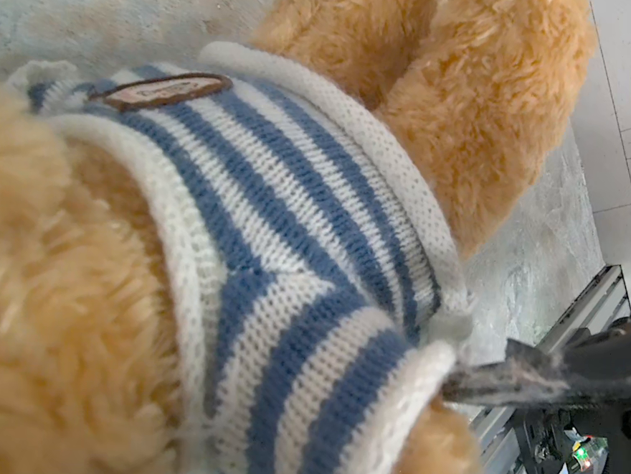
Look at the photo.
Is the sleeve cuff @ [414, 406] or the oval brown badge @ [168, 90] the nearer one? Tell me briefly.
The sleeve cuff, it seems.
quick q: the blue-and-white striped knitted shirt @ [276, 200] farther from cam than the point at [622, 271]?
Nope
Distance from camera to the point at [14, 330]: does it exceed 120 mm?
Nope
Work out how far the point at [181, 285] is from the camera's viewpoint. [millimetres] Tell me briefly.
It's roughly 96 mm from the lens.
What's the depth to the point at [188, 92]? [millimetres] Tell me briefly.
The depth is 132 mm.
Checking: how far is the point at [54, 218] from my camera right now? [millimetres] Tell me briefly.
It's 82 mm away.
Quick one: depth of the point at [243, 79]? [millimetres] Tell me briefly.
Estimated at 148 mm.
